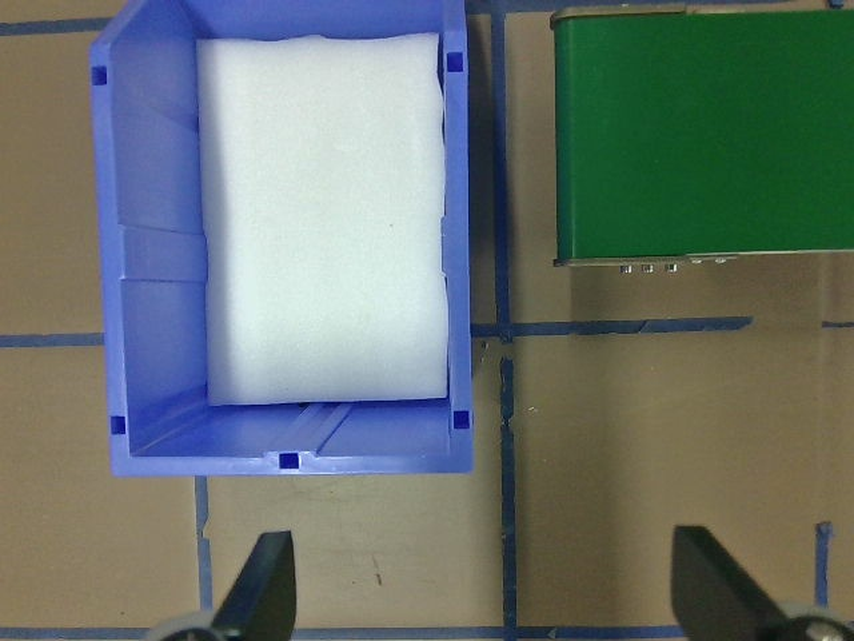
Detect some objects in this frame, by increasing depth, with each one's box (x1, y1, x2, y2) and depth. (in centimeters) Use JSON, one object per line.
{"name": "blue plastic bin", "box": [91, 0, 472, 475], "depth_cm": 37.8}
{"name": "green metal box", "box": [552, 7, 854, 264], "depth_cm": 38.6}
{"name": "white foam sheet", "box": [197, 33, 448, 405], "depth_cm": 43.2}

